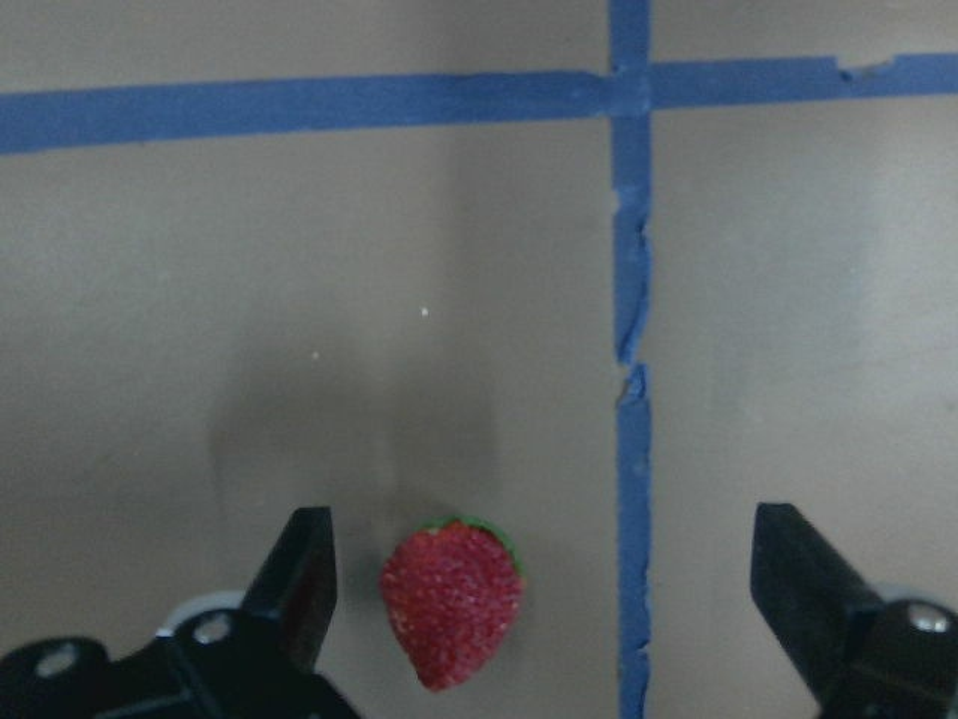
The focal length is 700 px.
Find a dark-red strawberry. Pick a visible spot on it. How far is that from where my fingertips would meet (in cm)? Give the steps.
Where the fingertips would meet: pixel (541, 527), depth ≈ 15.9 cm
Dark-red strawberry: pixel (451, 583), depth ≈ 15.4 cm
Ahead = object depth - fingertip depth = 15.4 - 15.9 = -0.5 cm
Right of the fingertips ≈ -2.0 cm
Down from the fingertips ≈ 1.1 cm
Distance = √(ahead² + right² + down²) = √((-0.5)² + (-2.0)² + 1.1²) = 2.3 cm
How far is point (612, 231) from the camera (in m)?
0.16
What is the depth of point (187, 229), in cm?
13.7
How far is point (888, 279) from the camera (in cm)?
18.6
